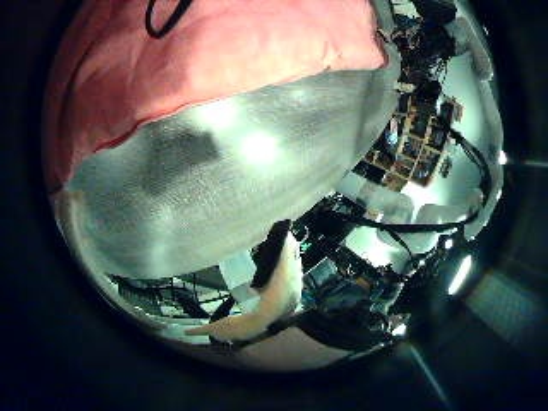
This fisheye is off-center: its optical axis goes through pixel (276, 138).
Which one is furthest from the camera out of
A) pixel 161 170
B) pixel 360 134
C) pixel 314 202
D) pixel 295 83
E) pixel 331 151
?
pixel 360 134

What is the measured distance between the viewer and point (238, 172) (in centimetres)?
13.0

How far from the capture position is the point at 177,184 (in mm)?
96

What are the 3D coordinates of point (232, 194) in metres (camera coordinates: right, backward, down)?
(-0.049, -0.133, 0.062)

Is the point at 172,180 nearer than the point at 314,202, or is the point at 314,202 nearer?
the point at 172,180

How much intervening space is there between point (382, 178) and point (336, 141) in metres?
2.654

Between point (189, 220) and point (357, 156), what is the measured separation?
38.6 cm

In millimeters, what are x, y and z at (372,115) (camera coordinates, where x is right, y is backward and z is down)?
(272, -309, -65)

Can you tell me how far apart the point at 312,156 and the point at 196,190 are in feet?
0.526

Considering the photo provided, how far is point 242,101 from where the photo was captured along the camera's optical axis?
0.362 feet

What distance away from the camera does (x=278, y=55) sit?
81 mm

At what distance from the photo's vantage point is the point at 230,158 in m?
0.120

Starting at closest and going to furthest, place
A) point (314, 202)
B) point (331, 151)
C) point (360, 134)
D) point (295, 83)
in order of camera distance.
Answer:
point (295, 83), point (331, 151), point (314, 202), point (360, 134)

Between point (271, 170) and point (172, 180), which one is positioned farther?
point (271, 170)

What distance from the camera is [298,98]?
144mm

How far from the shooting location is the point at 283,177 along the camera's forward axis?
0.171 meters

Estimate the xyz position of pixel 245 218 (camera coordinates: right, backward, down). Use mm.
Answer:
(-41, -157, 109)

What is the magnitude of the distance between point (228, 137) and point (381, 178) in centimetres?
282.8

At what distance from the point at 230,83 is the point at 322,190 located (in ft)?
0.882

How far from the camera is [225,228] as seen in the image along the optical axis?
0.467 ft

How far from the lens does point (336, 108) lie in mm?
193

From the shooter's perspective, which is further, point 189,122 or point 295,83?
point 295,83
